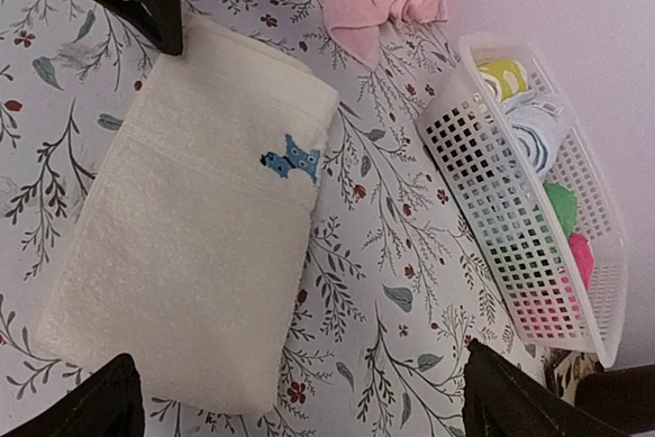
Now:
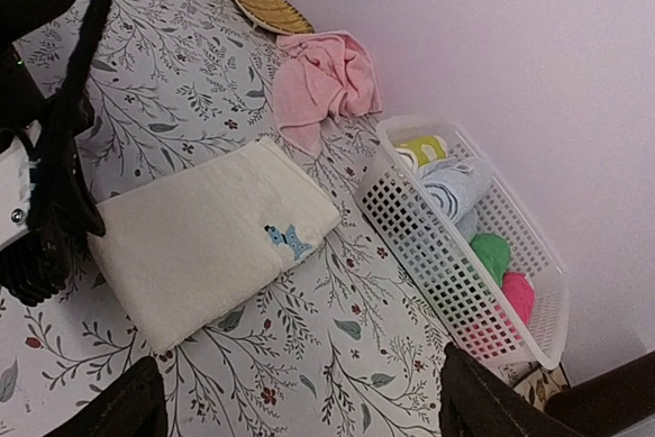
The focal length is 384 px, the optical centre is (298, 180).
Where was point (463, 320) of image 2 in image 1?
[523, 291]
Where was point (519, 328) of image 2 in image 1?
[589, 320]
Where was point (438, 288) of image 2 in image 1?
[503, 250]
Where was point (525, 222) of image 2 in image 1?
[594, 178]
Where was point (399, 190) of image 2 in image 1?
[478, 126]
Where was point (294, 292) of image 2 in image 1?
[339, 251]
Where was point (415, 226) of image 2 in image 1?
[490, 174]
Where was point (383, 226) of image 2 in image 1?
[449, 165]
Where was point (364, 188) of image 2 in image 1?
[432, 115]
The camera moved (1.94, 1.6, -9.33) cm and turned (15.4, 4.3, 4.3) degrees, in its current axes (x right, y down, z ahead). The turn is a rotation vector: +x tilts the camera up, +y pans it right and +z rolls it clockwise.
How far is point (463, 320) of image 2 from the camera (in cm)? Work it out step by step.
Match in image 1: (523, 291)
Lens distortion: too large to triangulate
Estimated depth ~ 38.7 cm
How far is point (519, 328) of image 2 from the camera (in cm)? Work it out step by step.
Match in image 1: (589, 320)
Lens distortion: too large to triangulate
Estimated depth ~ 31.8 cm
